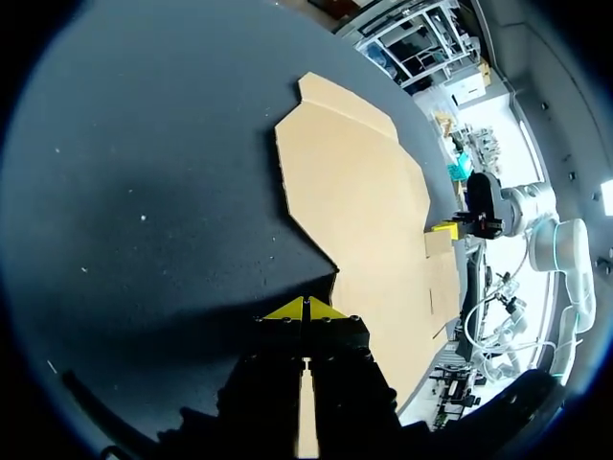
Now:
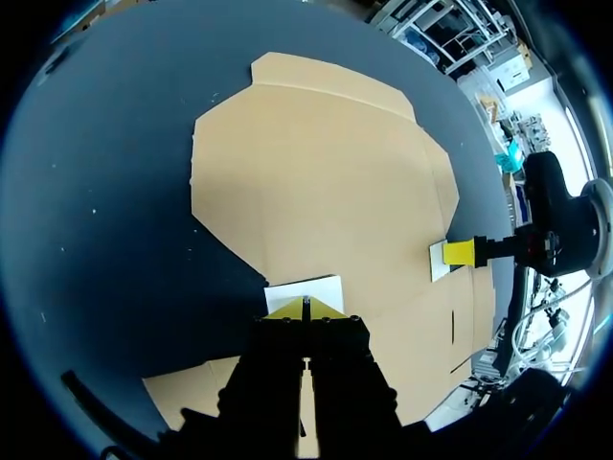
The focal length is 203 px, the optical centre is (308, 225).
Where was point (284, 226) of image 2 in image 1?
[344, 223]
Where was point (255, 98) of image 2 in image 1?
[307, 114]
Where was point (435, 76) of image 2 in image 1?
[406, 100]
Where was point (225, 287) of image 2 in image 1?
[312, 274]
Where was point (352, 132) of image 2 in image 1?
[368, 152]
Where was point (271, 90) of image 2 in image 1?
[314, 108]
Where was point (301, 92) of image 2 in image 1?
[335, 115]
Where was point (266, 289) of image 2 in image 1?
[337, 275]
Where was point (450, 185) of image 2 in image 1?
[423, 193]
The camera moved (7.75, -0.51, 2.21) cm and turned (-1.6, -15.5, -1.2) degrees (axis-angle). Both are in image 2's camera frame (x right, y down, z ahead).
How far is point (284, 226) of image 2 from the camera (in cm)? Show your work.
Match in image 1: (344, 223)
Lens distortion: small
With the camera's turn undone = (344, 223) rotated by (1.6, 15.5, 1.2) degrees = (405, 218)
Shift in x = 405 − 284 = 121 px
Pixels from centre = 405 − 308 = 97 px
Depth = (focal length × move right − pixels from centre × move ahead) ÷ shift = (203 × 7.75 − 97 × 2.21) ÷ 121 = (1573.25 − 214.37) ÷ 121 = 1358.88 ÷ 121 = 11.2 cm
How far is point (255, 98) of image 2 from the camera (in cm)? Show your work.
Match in image 1: (307, 114)
Lens distortion: too large to triangulate
Estimated depth ≈ 11.7 cm
